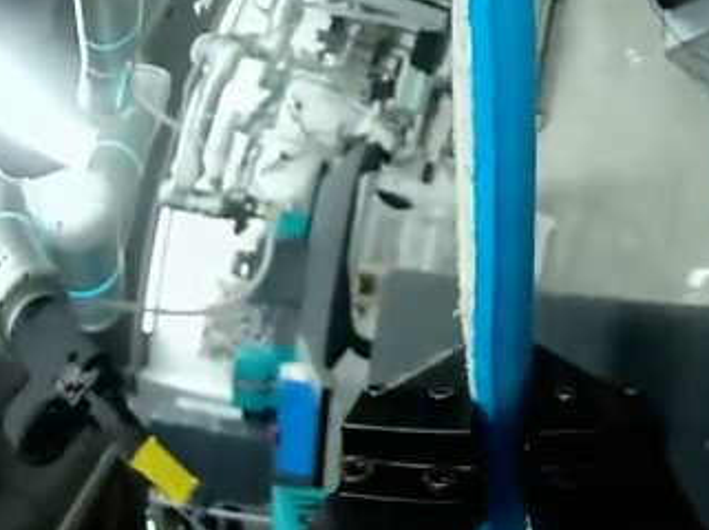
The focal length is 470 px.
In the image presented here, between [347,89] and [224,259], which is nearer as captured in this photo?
[347,89]

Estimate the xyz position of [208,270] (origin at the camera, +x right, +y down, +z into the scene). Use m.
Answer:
(-1.709, 0.115, 5.270)

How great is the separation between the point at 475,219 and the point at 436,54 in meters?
2.47

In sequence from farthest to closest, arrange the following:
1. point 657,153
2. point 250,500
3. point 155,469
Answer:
point 250,500 > point 657,153 > point 155,469

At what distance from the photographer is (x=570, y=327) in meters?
0.31

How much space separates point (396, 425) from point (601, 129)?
5.124 ft

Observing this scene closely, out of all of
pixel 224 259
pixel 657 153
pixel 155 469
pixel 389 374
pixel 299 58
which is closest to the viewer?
pixel 155 469

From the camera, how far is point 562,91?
5.300 ft

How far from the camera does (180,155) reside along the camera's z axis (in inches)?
55.95

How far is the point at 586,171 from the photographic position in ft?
4.59

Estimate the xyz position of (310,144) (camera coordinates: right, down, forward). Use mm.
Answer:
(-474, -1178, 4615)

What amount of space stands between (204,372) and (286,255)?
355.8 centimetres

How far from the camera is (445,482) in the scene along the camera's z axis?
0.242ft

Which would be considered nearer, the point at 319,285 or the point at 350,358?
the point at 350,358

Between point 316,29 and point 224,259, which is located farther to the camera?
point 224,259

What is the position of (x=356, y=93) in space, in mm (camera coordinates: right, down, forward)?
(-24, -1482, 3939)

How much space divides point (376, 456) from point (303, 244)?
7.928 ft

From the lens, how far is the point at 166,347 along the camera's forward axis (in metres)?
5.35

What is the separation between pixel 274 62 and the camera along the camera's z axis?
1.86 meters

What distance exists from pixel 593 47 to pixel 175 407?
231.4 centimetres

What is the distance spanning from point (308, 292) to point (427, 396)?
2.06 meters

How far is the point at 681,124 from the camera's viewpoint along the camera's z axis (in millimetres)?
984

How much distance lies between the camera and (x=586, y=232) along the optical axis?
1367mm
